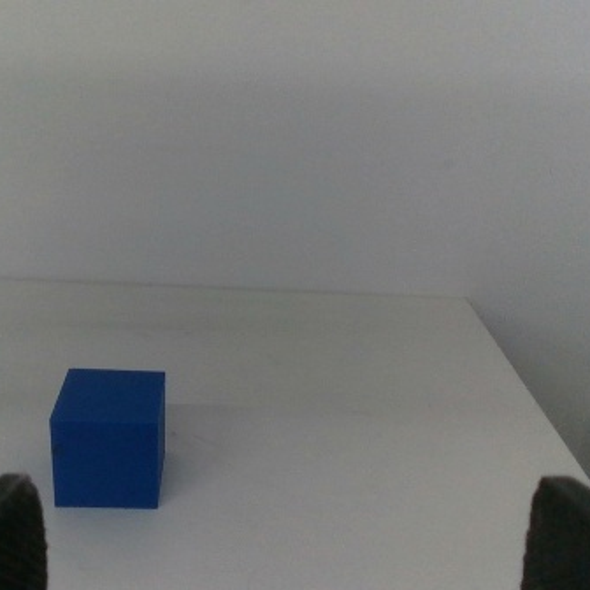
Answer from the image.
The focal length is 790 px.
Determine the physical width of the blue cube located at (109, 413). Answer in mm. -> 52 millimetres.
